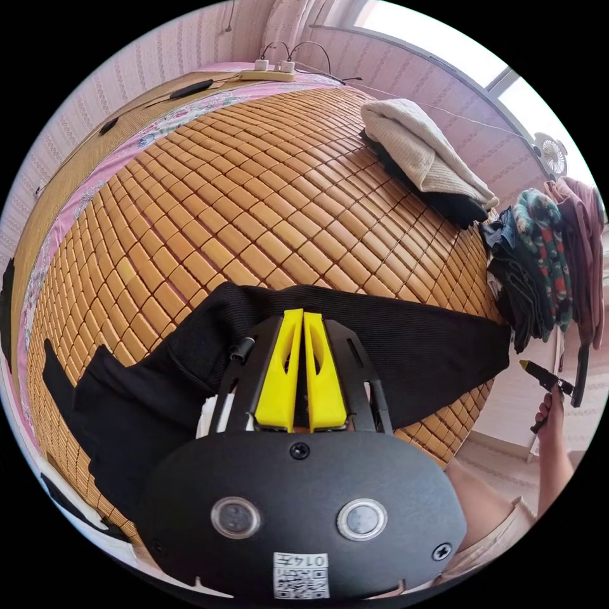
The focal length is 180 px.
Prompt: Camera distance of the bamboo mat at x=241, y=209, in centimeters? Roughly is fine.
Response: 19 centimeters

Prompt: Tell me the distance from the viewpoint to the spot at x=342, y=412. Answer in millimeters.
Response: 62 millimeters

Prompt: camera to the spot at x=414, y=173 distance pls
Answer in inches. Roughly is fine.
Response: 8 inches

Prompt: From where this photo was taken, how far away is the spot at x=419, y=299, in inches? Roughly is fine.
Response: 9 inches

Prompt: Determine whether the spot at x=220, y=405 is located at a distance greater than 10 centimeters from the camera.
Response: no

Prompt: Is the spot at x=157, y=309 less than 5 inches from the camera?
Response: no

